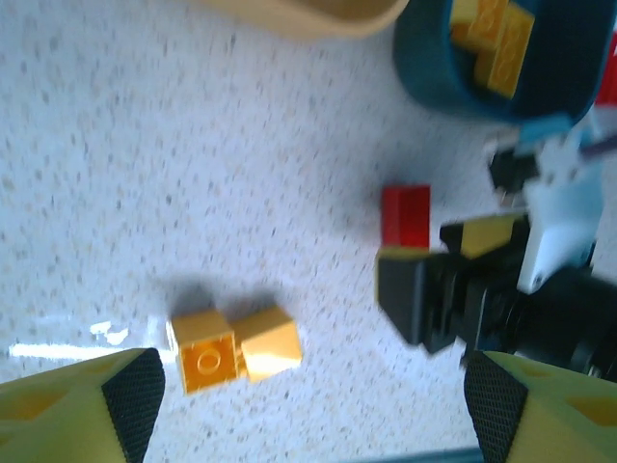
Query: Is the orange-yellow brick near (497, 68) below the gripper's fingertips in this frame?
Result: no
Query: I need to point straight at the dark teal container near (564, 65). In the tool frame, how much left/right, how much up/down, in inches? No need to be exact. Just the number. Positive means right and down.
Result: +8, -2
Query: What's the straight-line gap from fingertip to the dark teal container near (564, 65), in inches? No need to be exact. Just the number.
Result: 13
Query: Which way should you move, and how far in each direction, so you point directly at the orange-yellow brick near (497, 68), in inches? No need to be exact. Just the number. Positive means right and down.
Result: +6, -2
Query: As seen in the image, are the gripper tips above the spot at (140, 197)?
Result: no
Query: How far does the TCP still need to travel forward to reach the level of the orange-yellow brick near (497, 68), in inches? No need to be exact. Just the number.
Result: 10
